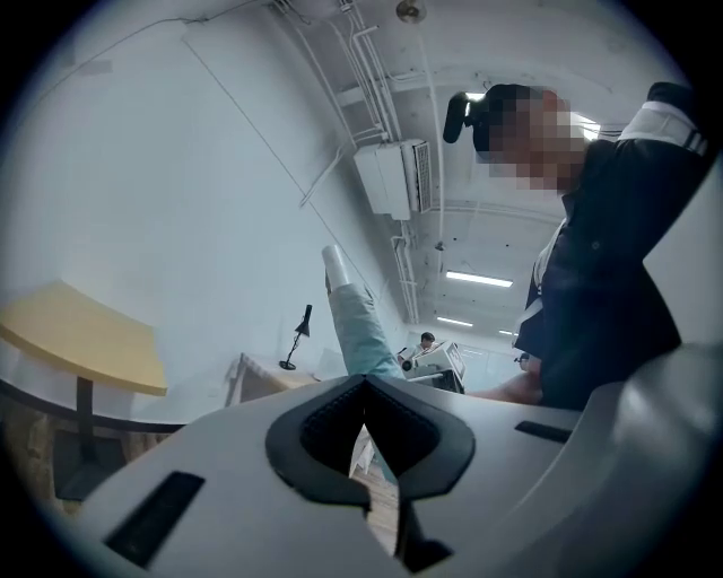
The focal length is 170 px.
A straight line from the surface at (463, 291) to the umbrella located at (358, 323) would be 583.7cm long.
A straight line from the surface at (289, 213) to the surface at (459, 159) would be 206.4cm long.
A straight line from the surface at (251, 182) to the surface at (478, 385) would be 775.6cm long.
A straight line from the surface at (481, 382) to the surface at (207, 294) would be 760.5cm long.
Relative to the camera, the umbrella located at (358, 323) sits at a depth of 19.3cm.
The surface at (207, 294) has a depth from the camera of 86.6cm.
